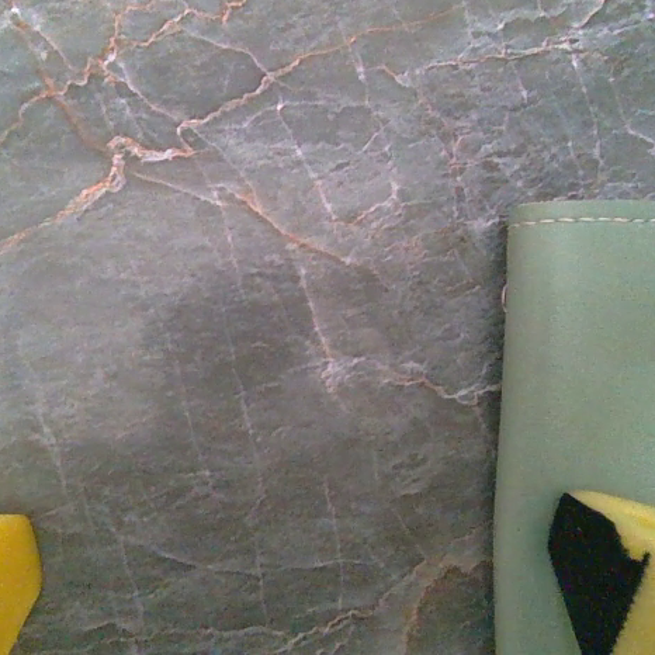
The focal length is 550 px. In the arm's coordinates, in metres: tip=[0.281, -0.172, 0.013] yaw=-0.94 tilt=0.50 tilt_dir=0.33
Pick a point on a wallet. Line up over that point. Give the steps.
Wallet: at (621, 366)
Going straight down, the gripper lands at: (285, 514)
Gap right in the image ≈ 0.054 m
Gap up in the image ≈ 0.025 m
Image right, in the arm's axes = (cos(yaw), sin(yaw)) = (cos(-0.94), sin(-0.94)) = (0.590, -0.808)
Image up, in the arm's axes = (-sin(yaw), cos(yaw)) = (0.808, 0.590)
Move = gap right × image right + gap up × image up = 0.054 × (0.590, -0.808) + 0.025 × (0.808, 0.590) = (0.052, -0.029) m
New position = tip + move = (0.281, -0.172) + (0.052, -0.029) = (0.333, -0.201) m
Length of the move = √(0.052² + (-0.029)²) = 0.060 m
Lined up already (within 0.02 m)? 0.060 ≥ 0.02, so no
